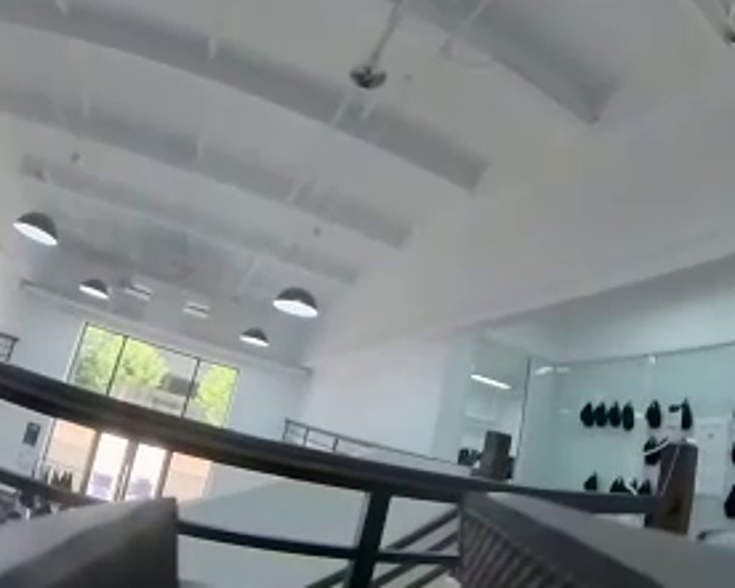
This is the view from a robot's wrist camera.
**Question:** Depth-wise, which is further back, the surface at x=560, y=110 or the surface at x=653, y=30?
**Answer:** the surface at x=560, y=110

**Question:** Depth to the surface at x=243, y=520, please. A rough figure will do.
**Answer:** about 7 ft

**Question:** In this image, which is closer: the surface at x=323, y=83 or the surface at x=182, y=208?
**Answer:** the surface at x=323, y=83

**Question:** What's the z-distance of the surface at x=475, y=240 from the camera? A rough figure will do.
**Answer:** about 13 ft

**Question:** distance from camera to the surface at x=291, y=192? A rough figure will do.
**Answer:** about 16 ft

